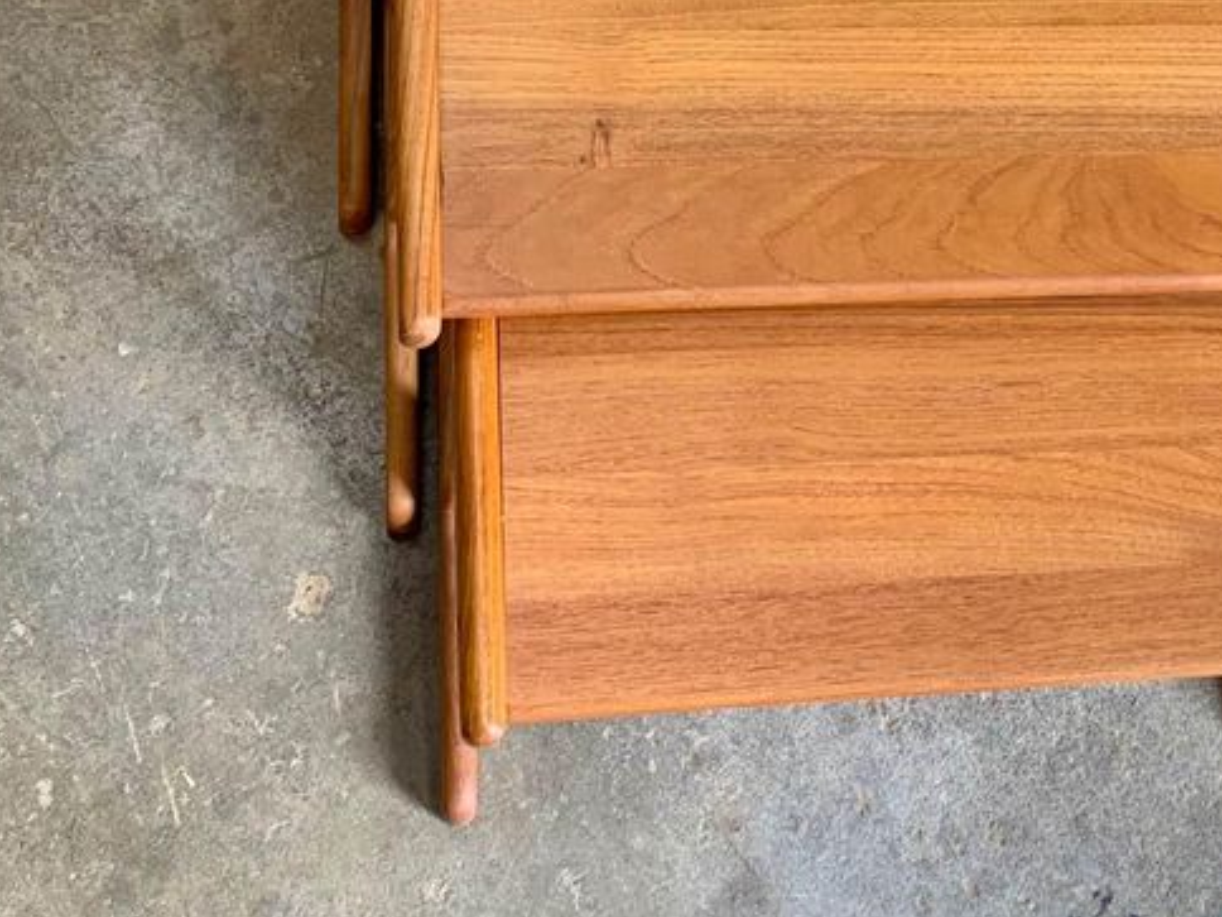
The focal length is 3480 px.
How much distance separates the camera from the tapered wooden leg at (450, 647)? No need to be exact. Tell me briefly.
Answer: It's about 179 centimetres away.
